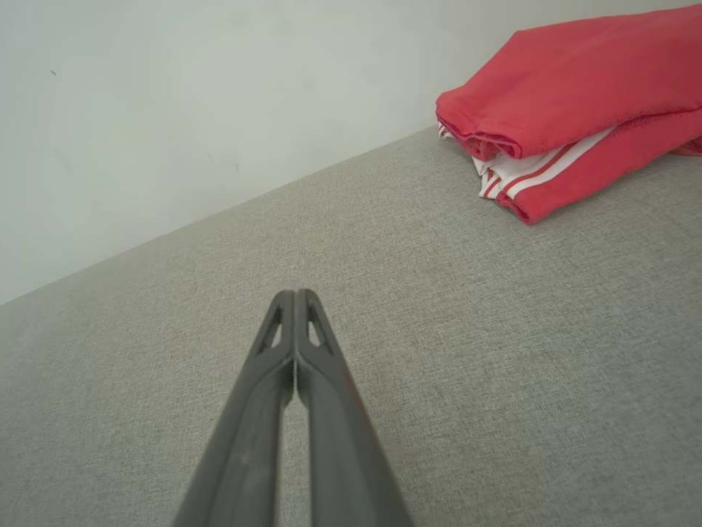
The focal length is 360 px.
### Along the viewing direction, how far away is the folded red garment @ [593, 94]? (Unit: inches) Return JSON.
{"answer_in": 10.0}

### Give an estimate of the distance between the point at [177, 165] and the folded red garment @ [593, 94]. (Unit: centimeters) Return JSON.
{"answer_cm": 58.3}

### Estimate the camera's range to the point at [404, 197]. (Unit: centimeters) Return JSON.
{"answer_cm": 31.6}

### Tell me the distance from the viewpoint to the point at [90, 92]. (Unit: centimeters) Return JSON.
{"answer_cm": 52.9}

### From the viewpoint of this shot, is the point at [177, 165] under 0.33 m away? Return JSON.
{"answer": false}

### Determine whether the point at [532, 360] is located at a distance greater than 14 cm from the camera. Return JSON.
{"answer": true}

